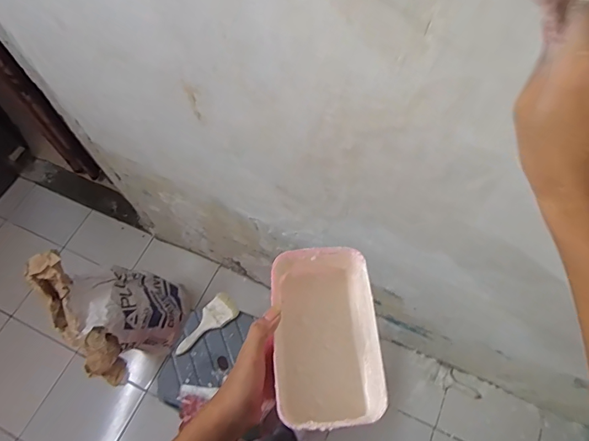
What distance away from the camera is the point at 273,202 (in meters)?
0.915

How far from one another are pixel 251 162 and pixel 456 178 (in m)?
0.389

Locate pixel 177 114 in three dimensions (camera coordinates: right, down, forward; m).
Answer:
(-0.217, -0.196, 0.782)

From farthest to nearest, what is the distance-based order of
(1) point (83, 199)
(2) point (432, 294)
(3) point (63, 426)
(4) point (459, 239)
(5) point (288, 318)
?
(1) point (83, 199) → (3) point (63, 426) → (2) point (432, 294) → (4) point (459, 239) → (5) point (288, 318)

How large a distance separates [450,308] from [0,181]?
1.822 meters

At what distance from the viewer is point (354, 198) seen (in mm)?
771

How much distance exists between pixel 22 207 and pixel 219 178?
120.5 cm

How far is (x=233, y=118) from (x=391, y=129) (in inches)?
11.04

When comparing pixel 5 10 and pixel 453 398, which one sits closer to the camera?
pixel 5 10

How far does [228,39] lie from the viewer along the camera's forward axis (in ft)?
1.849

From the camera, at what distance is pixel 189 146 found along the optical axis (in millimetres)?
888

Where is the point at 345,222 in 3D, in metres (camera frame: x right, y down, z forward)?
(0.105, 0.005, 0.867)

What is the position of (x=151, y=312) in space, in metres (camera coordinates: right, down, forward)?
(-0.424, 0.273, 1.253)

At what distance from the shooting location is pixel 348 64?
509 millimetres

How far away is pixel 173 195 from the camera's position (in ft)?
3.955

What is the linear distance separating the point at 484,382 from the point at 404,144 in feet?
3.868

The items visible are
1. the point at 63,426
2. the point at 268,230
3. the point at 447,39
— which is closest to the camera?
the point at 447,39

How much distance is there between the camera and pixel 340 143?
2.112 ft

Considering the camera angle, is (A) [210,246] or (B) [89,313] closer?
(B) [89,313]

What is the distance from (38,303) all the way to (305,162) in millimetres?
1316

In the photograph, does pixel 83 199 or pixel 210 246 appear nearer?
pixel 210 246

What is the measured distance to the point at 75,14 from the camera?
2.218 ft

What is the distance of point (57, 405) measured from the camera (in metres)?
1.418
